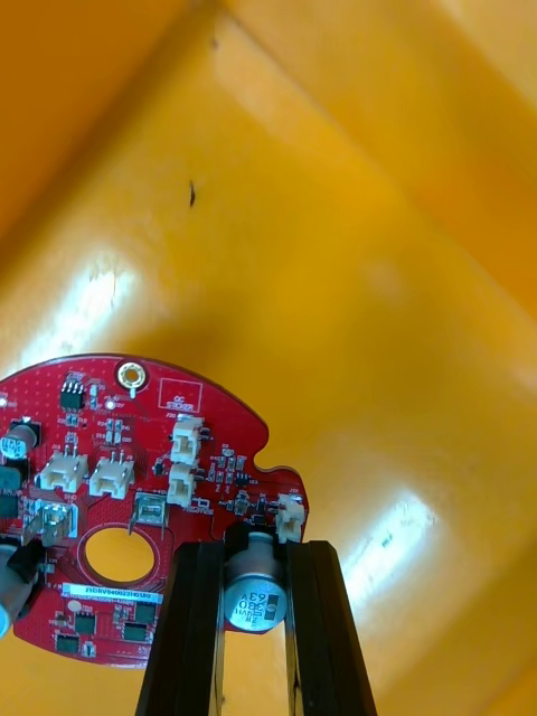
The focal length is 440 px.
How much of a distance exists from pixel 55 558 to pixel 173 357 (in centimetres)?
6.9

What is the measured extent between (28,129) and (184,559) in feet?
0.37

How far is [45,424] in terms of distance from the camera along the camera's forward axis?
0.350ft

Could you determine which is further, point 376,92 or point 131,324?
point 131,324

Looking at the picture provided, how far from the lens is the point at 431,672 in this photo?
181 millimetres

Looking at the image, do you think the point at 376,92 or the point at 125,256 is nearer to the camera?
the point at 376,92

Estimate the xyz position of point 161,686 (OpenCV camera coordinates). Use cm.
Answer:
(-1.5, 5.2, 6.6)

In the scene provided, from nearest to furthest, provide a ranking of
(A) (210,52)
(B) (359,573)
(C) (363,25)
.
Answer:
(C) (363,25), (A) (210,52), (B) (359,573)

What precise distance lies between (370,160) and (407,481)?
11.7 cm

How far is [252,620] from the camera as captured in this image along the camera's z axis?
0.314 ft

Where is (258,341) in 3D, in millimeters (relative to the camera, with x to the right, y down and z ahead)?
(0, -2, 154)

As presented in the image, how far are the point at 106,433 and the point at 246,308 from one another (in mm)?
65

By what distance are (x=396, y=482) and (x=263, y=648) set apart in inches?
3.39

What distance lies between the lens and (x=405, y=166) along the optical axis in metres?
0.14

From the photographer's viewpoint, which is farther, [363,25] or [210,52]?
[210,52]

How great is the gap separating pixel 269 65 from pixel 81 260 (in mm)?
88

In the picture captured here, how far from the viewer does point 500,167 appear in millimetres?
111

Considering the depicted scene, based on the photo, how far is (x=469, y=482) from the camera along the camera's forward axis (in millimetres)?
168

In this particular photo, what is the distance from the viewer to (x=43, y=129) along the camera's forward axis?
0.12m

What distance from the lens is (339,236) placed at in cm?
15.0

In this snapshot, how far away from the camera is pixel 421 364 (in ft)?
0.52

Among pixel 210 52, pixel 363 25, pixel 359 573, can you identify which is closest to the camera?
pixel 363 25

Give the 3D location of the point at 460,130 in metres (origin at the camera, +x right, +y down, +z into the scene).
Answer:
(0.051, -0.055, 0.111)
